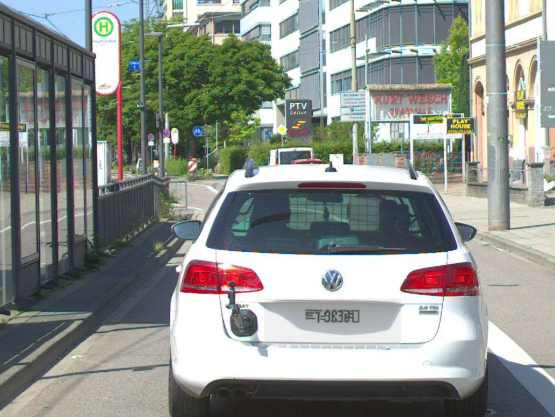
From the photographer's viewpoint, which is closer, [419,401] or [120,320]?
[419,401]

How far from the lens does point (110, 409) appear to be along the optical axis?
36.2 ft

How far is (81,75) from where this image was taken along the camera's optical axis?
820 inches

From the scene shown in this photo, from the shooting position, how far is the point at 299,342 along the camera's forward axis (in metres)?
8.91

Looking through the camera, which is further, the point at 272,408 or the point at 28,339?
the point at 28,339

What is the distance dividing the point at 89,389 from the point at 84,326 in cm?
307

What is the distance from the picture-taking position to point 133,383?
12441mm

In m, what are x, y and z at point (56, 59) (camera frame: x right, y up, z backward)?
(-2.15, 1.43, -17.96)

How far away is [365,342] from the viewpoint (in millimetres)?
8924

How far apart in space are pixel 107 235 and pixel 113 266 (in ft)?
1.59

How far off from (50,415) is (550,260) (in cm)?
1620

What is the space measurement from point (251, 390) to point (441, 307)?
3.32 feet

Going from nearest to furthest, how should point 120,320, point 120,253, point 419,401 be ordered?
point 419,401 → point 120,320 → point 120,253

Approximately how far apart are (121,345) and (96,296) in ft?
11.1

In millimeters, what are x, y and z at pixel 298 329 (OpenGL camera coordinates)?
(102, -580, -8934)

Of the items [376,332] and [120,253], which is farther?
[120,253]

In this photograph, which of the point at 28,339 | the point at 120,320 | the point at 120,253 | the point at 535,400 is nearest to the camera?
the point at 535,400

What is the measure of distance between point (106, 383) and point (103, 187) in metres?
9.98

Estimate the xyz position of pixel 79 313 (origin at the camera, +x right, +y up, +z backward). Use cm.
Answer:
(-174, -92, -1625)

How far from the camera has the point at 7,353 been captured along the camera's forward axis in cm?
1307

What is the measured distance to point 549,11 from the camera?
60.4m

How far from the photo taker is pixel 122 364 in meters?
13.4

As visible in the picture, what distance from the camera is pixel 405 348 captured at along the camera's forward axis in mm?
8966
